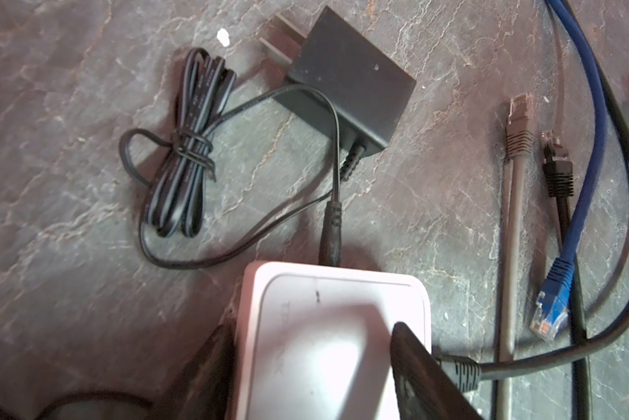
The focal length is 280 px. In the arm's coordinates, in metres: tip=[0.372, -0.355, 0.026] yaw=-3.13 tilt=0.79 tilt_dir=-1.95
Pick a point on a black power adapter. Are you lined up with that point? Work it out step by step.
Black power adapter: at (338, 64)
Going straight down, the gripper lands at: (310, 341)
Gap right in the image ≈ 0.007 m
Gap up in the image ≈ 0.095 m
Image right, in the arm's axes = (cos(yaw), sin(yaw)) = (cos(-3.13), sin(-3.13)) = (-1.000, -0.012)
Image up, in the arm's axes = (-sin(yaw), cos(yaw)) = (0.012, -1.000)
Move = gap right * image right + gap up * image up = 0.007 * (-1.000, -0.012) + 0.095 * (0.012, -1.000) = (-0.006, -0.095) m
New position = tip + move = (0.372, -0.355) + (-0.006, -0.095) = (0.366, -0.450) m
Length of the move = sqrt((-0.006)^2 + (-0.095)^2) = 0.095 m
Lined up (within 0.02 m)? 0.095 >= 0.02, so no
